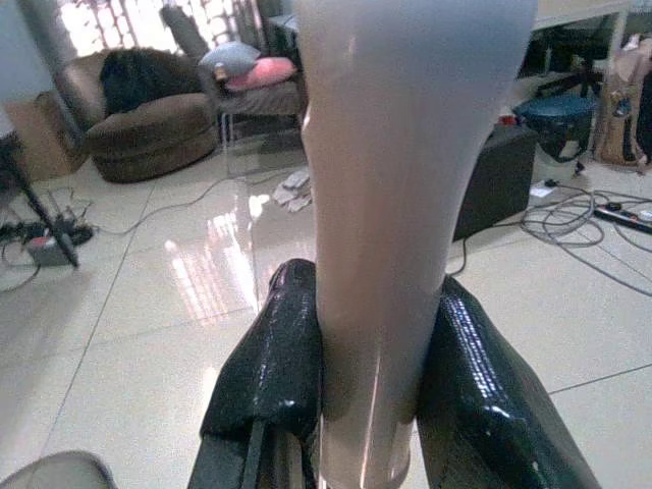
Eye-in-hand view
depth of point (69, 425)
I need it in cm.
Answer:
Around 96.8 cm.
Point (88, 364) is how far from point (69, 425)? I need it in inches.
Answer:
The distance is about 7.5 in.
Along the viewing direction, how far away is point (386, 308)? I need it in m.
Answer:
0.062 m.
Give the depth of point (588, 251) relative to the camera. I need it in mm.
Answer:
That's 1181 mm.
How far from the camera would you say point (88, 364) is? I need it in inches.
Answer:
It's 44.2 in away.
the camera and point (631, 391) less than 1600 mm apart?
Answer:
yes
